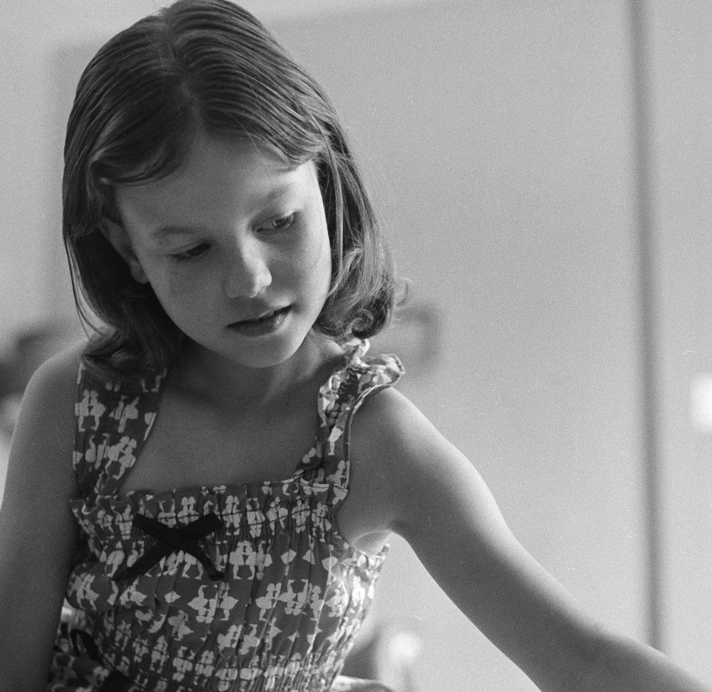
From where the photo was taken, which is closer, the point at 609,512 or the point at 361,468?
the point at 361,468

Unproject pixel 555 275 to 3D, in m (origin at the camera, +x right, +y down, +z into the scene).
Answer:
(0.26, -0.09, 2.34)

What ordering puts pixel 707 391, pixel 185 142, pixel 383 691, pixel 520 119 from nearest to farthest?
1. pixel 185 142
2. pixel 383 691
3. pixel 520 119
4. pixel 707 391

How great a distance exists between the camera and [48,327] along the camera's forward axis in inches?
49.4

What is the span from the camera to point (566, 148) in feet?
4.99

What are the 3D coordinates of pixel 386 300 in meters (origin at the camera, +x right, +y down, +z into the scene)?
(0.02, -0.02, 0.97)

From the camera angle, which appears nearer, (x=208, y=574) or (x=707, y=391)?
(x=208, y=574)

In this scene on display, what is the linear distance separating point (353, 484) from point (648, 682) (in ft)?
0.70

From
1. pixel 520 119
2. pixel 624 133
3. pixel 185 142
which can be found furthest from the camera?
pixel 624 133

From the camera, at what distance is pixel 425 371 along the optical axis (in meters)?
1.31

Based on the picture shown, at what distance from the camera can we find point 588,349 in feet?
9.40

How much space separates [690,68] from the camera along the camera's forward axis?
289cm

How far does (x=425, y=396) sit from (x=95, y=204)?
0.33 metres

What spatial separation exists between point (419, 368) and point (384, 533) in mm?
385

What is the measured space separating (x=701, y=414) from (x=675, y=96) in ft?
1.98

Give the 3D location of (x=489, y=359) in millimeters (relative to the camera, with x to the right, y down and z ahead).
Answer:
(114, 11, 1523)

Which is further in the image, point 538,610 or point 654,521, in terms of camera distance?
point 654,521

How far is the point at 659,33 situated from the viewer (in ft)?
4.96

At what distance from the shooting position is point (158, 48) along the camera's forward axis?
2.93ft

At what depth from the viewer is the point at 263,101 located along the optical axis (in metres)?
0.88

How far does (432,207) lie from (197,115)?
208 mm

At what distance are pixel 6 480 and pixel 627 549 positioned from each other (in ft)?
6.23

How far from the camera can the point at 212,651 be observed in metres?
0.96
